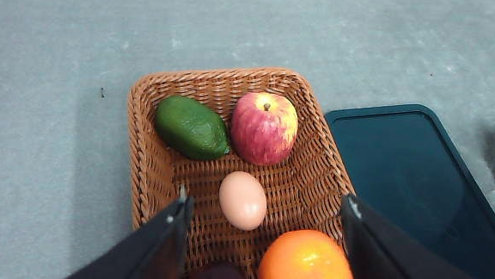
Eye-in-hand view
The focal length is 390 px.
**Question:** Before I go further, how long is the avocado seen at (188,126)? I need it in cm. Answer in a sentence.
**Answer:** It's about 8.5 centimetres long.

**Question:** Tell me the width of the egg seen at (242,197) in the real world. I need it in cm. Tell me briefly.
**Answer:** Just about 4.4 centimetres.

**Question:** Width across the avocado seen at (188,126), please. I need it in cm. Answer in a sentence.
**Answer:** I'd say 5.4 centimetres.

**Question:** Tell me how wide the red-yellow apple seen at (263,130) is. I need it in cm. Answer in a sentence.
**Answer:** It measures about 6.7 centimetres.

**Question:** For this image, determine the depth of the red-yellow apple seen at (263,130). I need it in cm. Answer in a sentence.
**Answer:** I'd estimate 37.9 centimetres.

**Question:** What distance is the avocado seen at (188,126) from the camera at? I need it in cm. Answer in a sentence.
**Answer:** The camera is 38.6 centimetres from the avocado seen at (188,126).

